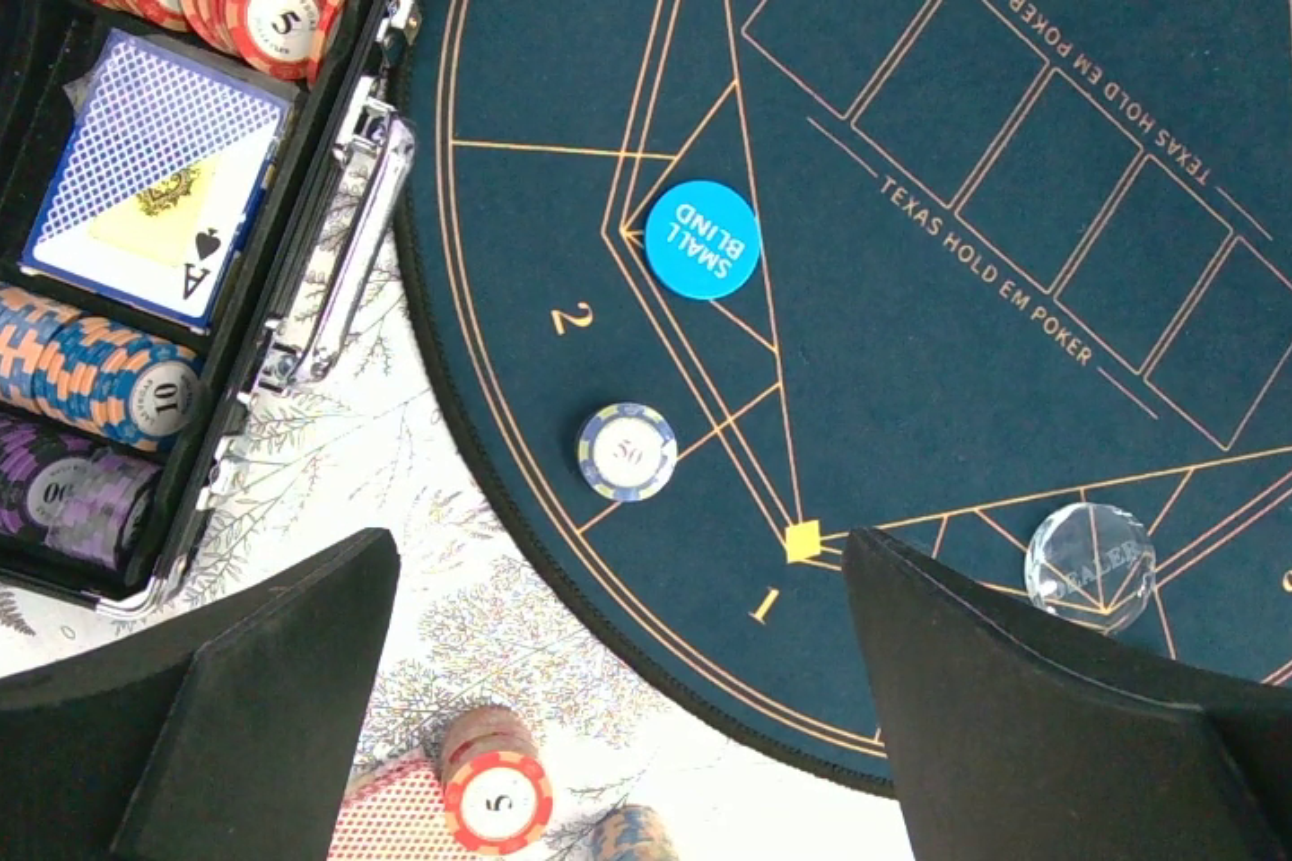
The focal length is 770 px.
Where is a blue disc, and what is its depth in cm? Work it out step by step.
Pixel: (702, 243)
Edges: (702, 182), (702, 298)
Size in the image = 298 - 182 = 116 px
Physical size ≈ 4.9 cm
Depth = focal length × physical size / size in the image = 770 × 4.9 / 116 = 32.5 cm
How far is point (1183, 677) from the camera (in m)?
0.077
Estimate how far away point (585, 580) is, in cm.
32.9
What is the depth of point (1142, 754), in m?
0.065
